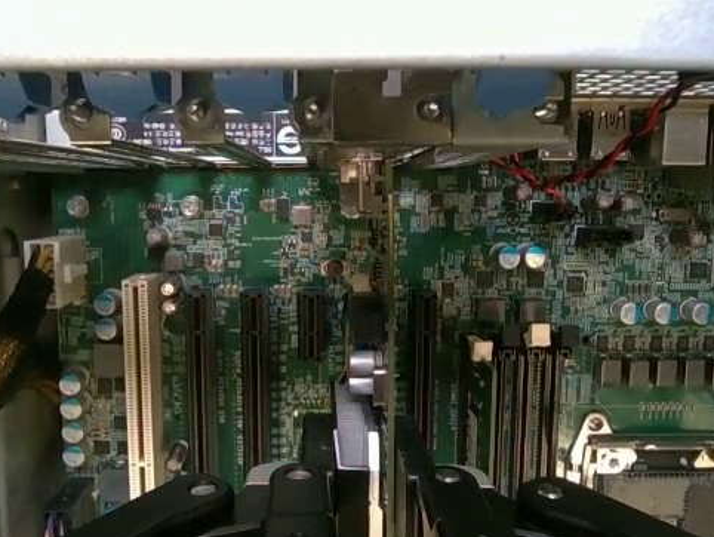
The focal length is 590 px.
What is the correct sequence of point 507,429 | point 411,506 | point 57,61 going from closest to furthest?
point 57,61 < point 411,506 < point 507,429

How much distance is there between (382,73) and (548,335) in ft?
0.441

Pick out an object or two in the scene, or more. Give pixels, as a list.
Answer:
- metal bracket [362,181]
- gpu [390,338]

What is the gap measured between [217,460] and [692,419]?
0.181 meters

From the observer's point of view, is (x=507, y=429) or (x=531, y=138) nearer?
(x=531, y=138)

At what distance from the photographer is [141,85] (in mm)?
86

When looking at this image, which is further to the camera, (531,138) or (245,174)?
(245,174)

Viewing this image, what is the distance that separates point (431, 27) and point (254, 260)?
161mm

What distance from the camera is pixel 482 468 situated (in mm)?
224

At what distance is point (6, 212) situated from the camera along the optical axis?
18.9 cm

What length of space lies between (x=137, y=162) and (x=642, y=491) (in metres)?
0.220

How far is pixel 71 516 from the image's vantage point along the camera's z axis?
19.7cm

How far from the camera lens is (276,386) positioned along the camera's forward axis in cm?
21.9

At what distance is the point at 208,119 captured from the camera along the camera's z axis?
3.94 inches

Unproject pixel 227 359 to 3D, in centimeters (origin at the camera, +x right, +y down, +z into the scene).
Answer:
(-4.8, 3.4, 21.6)

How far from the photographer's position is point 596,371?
223 mm

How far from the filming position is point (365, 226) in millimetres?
214

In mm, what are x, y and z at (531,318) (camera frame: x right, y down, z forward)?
(63, 18, 218)
